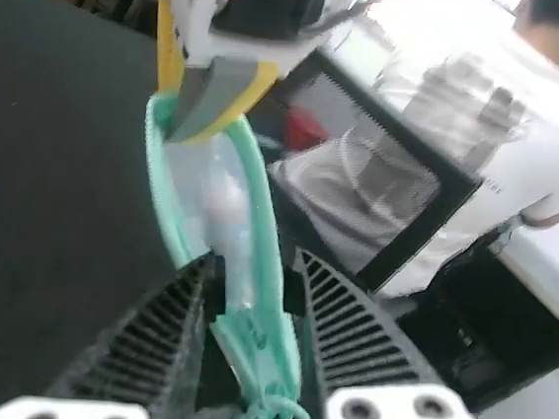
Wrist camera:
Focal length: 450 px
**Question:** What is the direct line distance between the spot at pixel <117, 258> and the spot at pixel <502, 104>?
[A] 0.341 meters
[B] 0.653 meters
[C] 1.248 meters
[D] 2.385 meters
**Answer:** B

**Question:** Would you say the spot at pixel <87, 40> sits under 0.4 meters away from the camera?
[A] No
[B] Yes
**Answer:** A

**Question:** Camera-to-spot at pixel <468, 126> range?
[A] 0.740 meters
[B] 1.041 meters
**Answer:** A

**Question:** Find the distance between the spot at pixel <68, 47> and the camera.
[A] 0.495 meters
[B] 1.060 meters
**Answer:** A

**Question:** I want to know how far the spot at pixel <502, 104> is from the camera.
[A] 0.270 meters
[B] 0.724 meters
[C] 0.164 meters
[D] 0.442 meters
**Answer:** B

